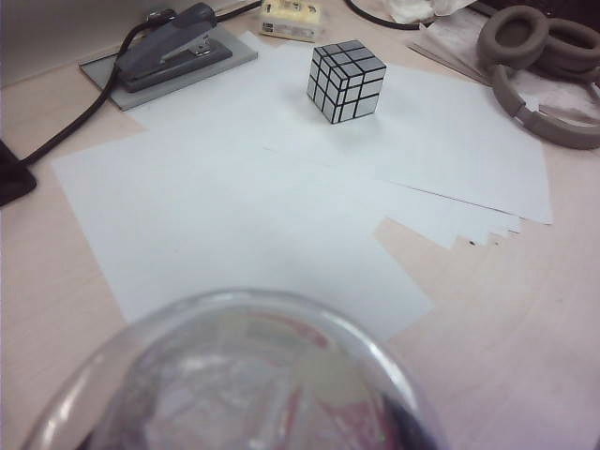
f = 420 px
Depth of the stapler @ (180, 47) from the viewer (inches)? Round it. -> 18
How wide is the colour cube, for grasping purposes (inches)? Round it. -> 3
Estimate the real-world distance between the stapler @ (180, 47) and the colour cube @ (347, 72). Use inches. Round it. -> 7
Give me a length estimate for the stapler @ (180, 47). Use inches. Round it. -> 4
